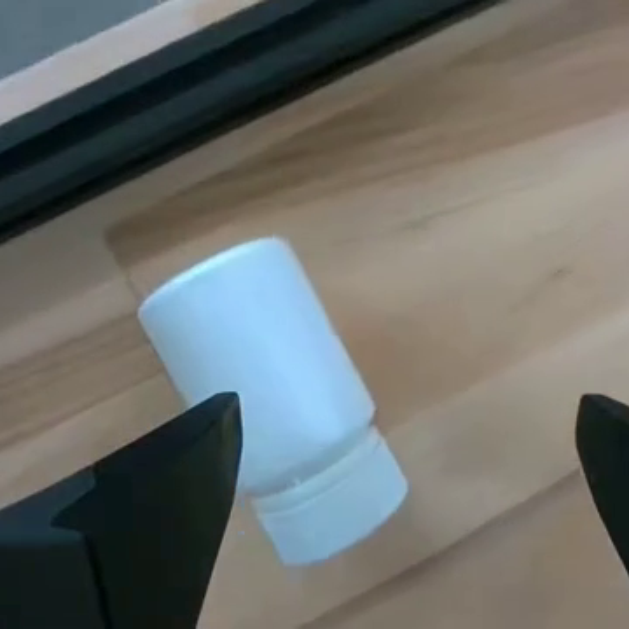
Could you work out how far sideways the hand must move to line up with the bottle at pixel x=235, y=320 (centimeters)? 4.0 to the left
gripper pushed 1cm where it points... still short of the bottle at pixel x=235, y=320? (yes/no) Yes.
